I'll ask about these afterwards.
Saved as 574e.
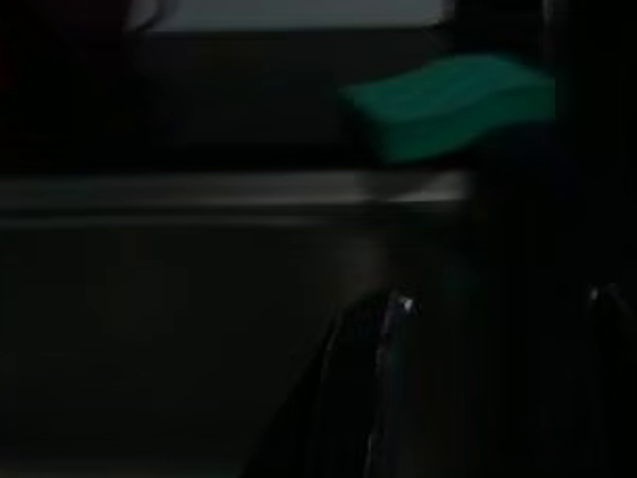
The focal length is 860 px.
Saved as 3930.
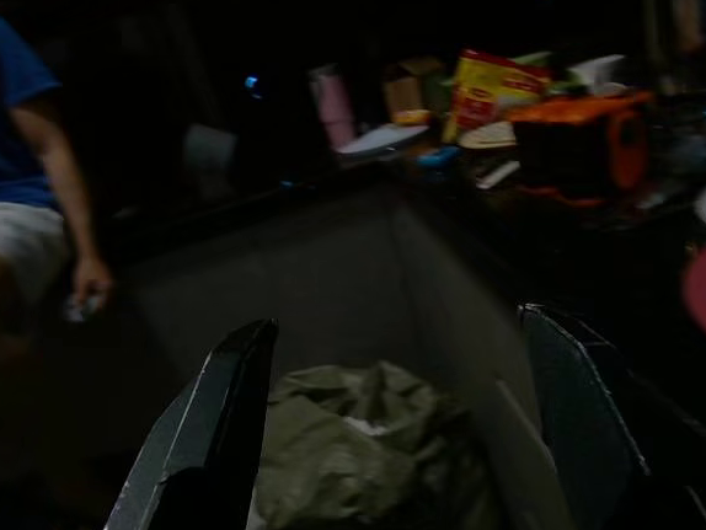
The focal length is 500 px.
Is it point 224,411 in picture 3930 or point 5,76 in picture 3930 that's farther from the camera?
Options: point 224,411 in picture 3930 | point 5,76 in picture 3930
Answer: point 5,76 in picture 3930
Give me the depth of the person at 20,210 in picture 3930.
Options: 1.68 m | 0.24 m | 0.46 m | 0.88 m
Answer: 0.88 m
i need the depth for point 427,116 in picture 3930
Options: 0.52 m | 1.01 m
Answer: 1.01 m
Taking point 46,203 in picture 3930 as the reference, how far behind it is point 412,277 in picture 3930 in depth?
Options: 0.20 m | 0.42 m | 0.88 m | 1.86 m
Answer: 0.20 m
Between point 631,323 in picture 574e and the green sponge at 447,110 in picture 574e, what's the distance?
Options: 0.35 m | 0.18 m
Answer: 0.35 m
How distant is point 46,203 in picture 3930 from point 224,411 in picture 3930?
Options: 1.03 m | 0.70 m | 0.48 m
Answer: 1.03 m
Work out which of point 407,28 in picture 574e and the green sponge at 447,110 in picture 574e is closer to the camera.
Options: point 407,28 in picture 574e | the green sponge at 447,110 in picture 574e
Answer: the green sponge at 447,110 in picture 574e
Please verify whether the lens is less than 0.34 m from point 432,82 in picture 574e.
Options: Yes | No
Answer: No
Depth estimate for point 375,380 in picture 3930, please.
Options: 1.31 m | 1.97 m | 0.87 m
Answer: 0.87 m
